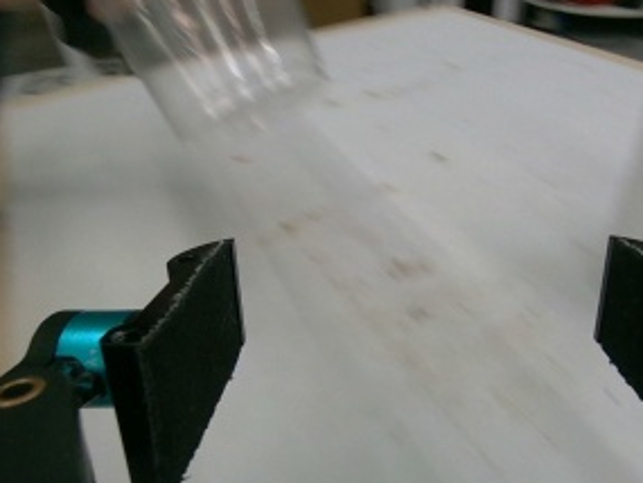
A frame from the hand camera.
| pixel column 447, row 253 camera range | 24.9cm |
| depth offset pixel column 395, row 481 relative to pixel column 118, row 369 | 9.3cm |
| direct distance pixel column 118, row 369–pixel column 468, row 405 | 14.5cm |
| pixel column 377, row 57 camera depth | 50.3cm |
| distance from camera to pixel column 468, row 405 | 17.9cm |
| line length pixel column 377, row 57 to pixel column 556, row 113 | 20.7cm |
| pixel column 34, row 104 distance from viewpoint | 48.0cm |
| estimated depth of pixel column 556, row 113 | 36.3cm |
